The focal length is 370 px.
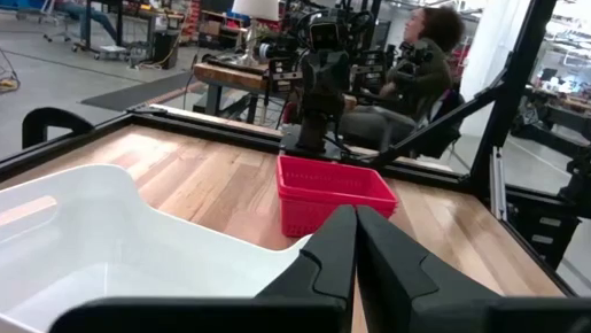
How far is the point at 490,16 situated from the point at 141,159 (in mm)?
4512

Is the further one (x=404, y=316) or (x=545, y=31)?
(x=545, y=31)

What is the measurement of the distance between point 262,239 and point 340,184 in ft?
0.487

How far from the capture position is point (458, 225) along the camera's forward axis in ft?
1.971

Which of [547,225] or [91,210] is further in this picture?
[547,225]

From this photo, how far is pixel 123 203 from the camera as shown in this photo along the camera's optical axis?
30.0 centimetres

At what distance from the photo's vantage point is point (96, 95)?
3.769m

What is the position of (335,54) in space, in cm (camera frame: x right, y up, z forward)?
(6.8, 18.7, 61.4)

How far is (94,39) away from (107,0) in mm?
639

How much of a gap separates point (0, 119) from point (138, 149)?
115.44 inches

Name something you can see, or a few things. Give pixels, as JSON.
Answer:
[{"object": "person", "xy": [427, 78]}, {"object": "red basket", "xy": [335, 190]}]

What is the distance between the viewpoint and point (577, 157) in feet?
2.444

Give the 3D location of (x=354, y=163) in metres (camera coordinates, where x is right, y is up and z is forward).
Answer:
(0.118, 0.006, 0.737)

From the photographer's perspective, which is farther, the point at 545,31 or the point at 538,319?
the point at 545,31

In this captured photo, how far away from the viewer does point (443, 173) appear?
2.599ft

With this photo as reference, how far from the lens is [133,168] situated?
578 millimetres

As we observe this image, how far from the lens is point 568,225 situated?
0.741 metres

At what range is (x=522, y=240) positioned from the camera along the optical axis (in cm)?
57.5
